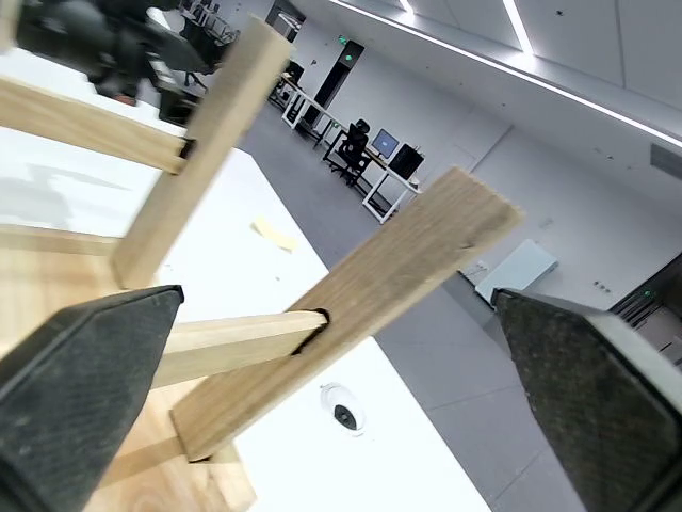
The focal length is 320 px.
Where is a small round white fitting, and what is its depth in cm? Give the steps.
Pixel: (341, 412)
Edge pixels: (324, 385), (364, 432)
Size in the image = sqrt((364 - 324)**2 + (432 - 385)**2) = 62 px
True size ~ 5.9 cm
Distance = focal length * true size / size in the image = 320 * 5.9 / 62 = 30.5 cm
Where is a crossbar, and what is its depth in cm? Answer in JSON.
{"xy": [240, 334], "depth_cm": 13.9}
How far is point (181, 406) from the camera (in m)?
0.211
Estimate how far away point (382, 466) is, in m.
0.298
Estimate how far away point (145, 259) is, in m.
0.272
